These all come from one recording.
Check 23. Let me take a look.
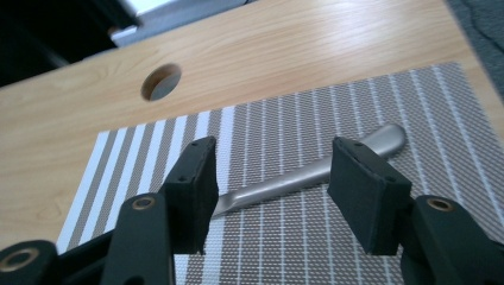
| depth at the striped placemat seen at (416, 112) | 6 in |
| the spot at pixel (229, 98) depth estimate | 9 in |
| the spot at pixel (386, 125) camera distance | 6 in |
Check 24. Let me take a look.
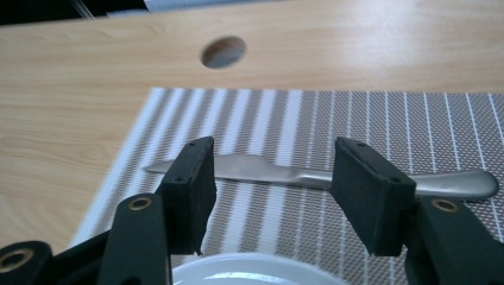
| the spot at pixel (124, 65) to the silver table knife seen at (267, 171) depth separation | 5 in |
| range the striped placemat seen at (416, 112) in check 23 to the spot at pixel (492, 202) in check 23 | 2 in |
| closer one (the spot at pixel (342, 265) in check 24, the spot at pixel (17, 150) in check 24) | the spot at pixel (342, 265) in check 24 |
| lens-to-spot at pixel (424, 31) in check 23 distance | 7 in |
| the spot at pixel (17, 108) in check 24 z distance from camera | 12 in |
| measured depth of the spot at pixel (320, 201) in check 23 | 6 in |
